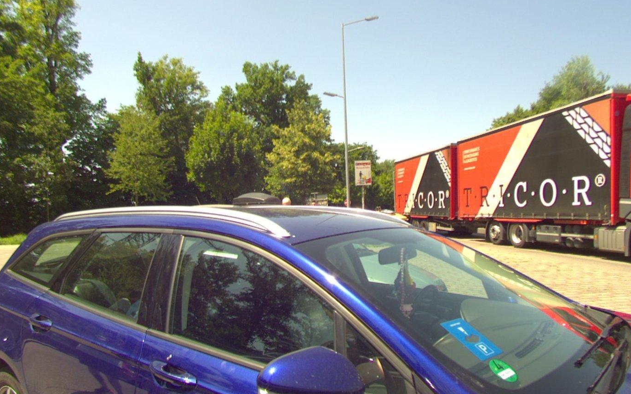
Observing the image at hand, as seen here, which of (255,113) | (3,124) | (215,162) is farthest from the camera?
(255,113)

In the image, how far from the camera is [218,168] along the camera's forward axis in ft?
115

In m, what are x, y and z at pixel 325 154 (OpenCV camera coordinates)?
(0.46, -2.11, 23.58)

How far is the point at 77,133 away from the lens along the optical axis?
38.8 meters

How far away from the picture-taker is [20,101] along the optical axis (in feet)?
89.2

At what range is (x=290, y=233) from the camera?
257 centimetres

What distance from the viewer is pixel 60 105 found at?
34.1 metres

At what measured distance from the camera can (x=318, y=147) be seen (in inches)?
974

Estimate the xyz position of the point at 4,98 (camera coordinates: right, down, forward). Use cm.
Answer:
(-1776, -546, 2484)

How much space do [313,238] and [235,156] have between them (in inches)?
1284

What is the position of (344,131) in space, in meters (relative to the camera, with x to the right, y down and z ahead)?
(1.64, -3.75, 27.47)

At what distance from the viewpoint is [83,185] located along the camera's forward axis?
36371mm

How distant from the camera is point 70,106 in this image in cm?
3540

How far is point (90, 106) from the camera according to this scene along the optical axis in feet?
136

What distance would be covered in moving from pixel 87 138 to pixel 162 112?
9550 mm

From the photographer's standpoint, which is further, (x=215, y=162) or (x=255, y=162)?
(x=255, y=162)

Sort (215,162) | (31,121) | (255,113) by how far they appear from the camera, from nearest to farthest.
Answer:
1. (31,121)
2. (215,162)
3. (255,113)

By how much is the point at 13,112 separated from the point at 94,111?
1491 centimetres

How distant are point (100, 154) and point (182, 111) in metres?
14.4

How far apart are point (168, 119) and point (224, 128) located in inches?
415

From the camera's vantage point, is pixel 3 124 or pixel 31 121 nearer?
pixel 3 124

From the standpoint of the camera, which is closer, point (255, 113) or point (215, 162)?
point (215, 162)

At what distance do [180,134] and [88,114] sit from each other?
30.3 feet
